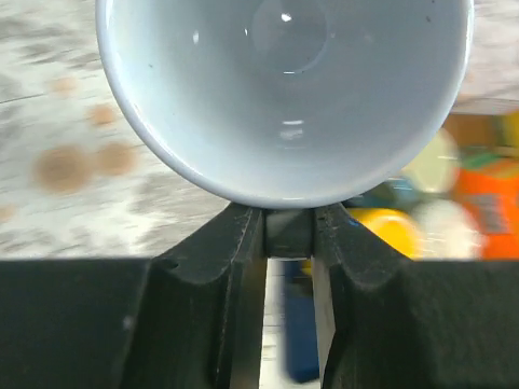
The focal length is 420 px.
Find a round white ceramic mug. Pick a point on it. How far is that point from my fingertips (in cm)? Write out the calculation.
Where the fingertips would meet: at (289, 187), depth ≈ 14.9 cm
Round white ceramic mug: at (284, 14), depth ≈ 14.3 cm
Ahead = object depth − fingertip depth = 14.3 − 14.9 = -0.6 cm
Right of the fingertips ≈ -0.2 cm
Down from the fingertips ≈ -5.9 cm
Straight-line distance = √(ahead² + right² + down²) = √((-0.6)² + (-0.2)² + (-5.9)²) = 5.9 cm
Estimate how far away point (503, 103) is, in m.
0.627
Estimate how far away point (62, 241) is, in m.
0.325
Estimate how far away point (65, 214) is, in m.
0.329
